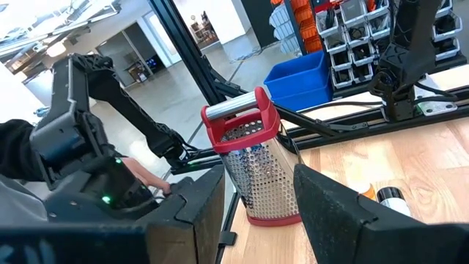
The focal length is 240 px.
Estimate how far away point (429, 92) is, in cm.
47.5
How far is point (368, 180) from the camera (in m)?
0.424
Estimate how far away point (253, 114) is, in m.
0.417
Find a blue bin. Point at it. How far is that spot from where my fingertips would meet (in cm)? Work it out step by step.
Where the fingertips would meet: pixel (258, 173), depth ≈ 10.9 cm
Blue bin: pixel (298, 76), depth ≈ 203.7 cm
Forward = object depth − fingertip depth = 203.7 − 10.9 = 192.8 cm
Right of the fingertips ≈ 53.3 cm
Down from the fingertips ≈ -50.1 cm
Total distance = √(forward² + right² + down²) = √(192.8² + 53.3² + (-50.1)²) = 206.2 cm
